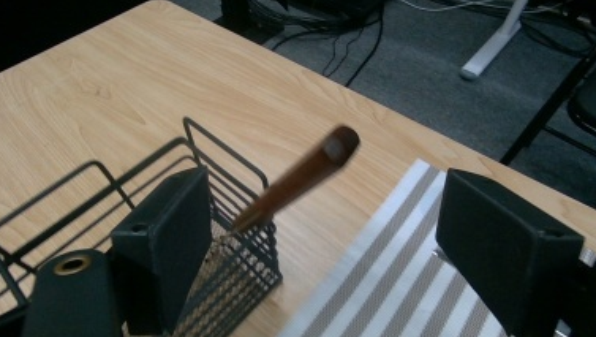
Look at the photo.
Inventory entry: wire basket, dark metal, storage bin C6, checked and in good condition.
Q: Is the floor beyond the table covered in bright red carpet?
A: No, the floor beyond the table is grey.
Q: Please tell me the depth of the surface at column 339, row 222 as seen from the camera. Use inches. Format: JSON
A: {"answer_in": 12.4}
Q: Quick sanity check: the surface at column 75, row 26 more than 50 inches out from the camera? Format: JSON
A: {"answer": false}
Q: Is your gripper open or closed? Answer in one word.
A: Open
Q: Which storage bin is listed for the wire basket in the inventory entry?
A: The wire basket is listed in storage bin C6.
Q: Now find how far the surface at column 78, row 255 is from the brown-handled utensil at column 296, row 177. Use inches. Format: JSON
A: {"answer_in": 2.8}
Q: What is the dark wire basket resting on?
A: The dark wire basket is on the wooden table.
